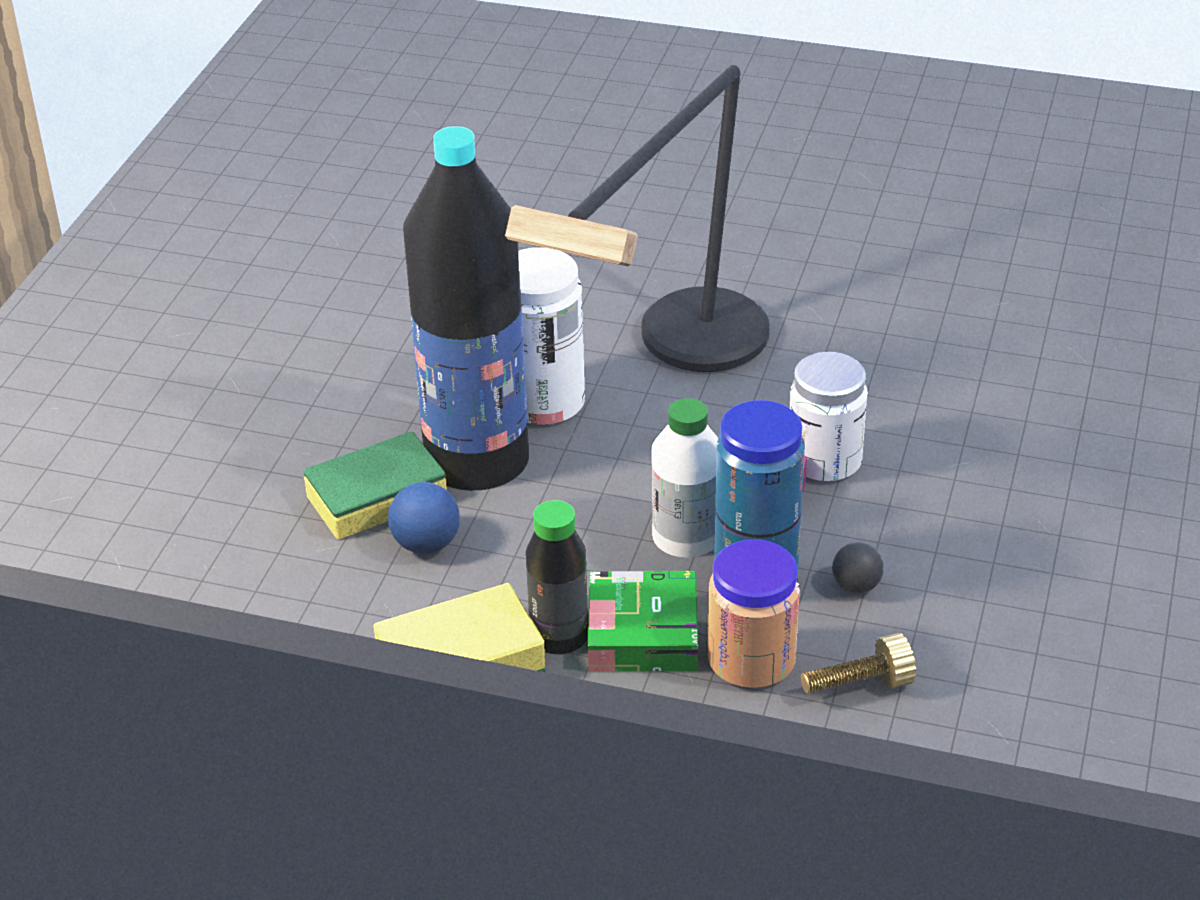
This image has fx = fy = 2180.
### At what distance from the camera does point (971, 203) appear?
6.9 feet

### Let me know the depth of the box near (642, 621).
5.3 feet

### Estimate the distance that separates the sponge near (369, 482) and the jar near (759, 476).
1.1 feet

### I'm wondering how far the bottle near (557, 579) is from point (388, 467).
0.8 feet

